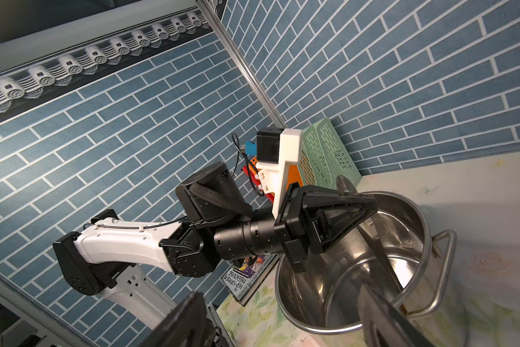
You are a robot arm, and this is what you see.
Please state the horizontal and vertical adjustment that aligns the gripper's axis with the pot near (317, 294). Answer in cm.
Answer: 8.7 centimeters to the right, 30.4 centimeters down
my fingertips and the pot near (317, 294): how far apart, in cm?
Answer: 38.8 centimeters
